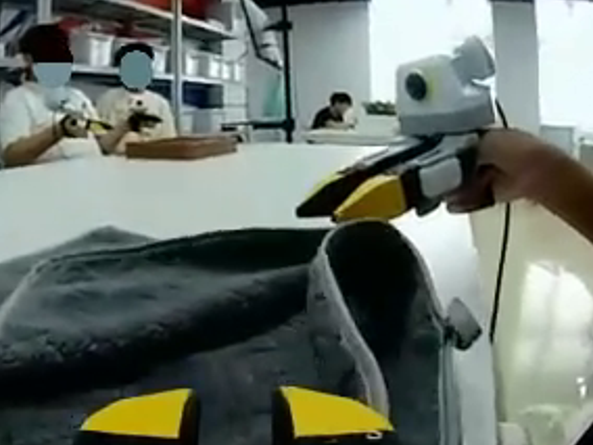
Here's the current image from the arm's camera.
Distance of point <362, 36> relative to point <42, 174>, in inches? 229.5 in.
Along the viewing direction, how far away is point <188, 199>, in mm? 693 mm.
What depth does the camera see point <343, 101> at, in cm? 536.8 cm.
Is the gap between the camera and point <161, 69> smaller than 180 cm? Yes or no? No.
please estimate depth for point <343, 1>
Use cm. 595.7 cm.
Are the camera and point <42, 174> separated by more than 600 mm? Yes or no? Yes.
